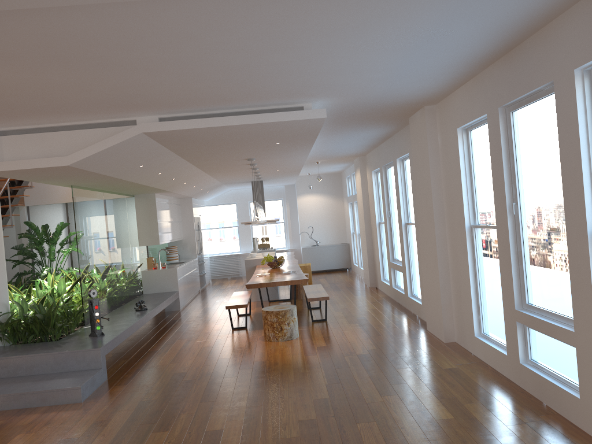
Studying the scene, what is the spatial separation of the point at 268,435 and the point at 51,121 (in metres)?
3.53

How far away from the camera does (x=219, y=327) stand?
7844mm

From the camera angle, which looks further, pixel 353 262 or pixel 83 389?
pixel 353 262

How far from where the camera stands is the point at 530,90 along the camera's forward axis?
3.70 m

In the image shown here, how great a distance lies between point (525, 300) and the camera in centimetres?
419

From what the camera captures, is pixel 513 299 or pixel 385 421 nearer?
pixel 385 421

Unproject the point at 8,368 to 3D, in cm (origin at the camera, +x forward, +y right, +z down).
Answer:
(543, -305, 155)

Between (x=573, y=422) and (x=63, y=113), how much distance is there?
15.7ft

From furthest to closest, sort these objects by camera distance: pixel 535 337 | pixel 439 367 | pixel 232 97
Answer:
pixel 439 367, pixel 232 97, pixel 535 337

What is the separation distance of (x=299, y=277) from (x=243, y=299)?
41.4 inches

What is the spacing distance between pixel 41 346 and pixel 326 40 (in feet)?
15.5

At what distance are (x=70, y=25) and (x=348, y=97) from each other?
2.87 metres

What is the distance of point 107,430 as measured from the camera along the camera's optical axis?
13.5 feet

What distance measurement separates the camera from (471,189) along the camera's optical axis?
5.21 m

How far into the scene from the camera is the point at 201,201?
45.2ft

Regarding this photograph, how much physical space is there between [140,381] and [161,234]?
4944mm

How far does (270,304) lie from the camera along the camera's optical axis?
956 cm

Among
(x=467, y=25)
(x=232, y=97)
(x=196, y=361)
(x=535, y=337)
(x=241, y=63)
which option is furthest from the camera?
(x=196, y=361)

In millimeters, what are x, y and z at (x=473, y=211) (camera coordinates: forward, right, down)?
(5216, 1803, -103)

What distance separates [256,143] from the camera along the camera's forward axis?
633 centimetres

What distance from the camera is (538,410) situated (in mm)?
3787

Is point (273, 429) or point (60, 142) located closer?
point (273, 429)

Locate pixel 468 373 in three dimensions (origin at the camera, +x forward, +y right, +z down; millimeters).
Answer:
(4742, 1596, 1398)
